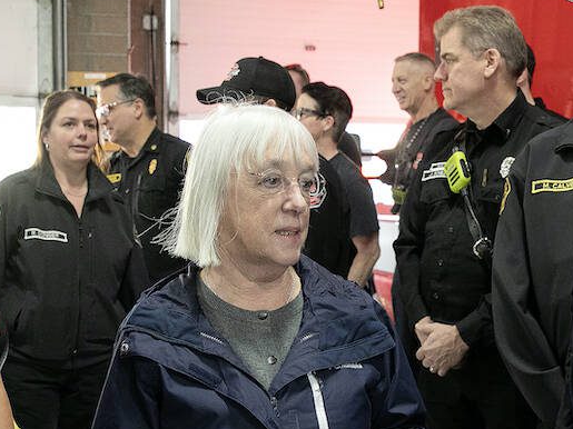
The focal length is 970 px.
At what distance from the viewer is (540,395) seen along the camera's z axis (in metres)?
2.82

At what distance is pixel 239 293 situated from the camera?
2.03 metres

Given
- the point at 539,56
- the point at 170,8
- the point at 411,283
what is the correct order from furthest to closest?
the point at 170,8
the point at 539,56
the point at 411,283

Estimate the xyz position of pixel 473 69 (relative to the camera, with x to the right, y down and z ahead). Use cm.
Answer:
(65, -50, 335)

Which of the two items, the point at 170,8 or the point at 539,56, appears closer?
the point at 539,56

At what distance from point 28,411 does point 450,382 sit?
5.50 feet

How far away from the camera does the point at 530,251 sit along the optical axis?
2.93 meters

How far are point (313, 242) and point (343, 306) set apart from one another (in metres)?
2.68

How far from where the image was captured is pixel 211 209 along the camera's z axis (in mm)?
2050

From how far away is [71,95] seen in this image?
14.3ft

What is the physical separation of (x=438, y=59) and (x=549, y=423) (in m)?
1.53

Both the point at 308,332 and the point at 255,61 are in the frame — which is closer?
the point at 308,332

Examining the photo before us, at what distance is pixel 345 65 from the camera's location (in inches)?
346

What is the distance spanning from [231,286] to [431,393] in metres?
1.62

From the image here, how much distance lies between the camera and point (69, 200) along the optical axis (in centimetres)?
400

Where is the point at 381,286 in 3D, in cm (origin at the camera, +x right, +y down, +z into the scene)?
(56, 43, 570)

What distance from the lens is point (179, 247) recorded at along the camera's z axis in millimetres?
2089

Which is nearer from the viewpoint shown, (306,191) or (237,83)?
(306,191)

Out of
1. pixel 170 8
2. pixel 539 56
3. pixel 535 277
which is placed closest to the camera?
pixel 535 277

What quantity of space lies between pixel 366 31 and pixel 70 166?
5.17 metres

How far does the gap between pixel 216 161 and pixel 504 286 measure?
1.24 metres

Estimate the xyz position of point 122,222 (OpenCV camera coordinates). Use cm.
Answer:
(-70, 4, 420)

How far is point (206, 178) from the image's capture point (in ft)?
6.83
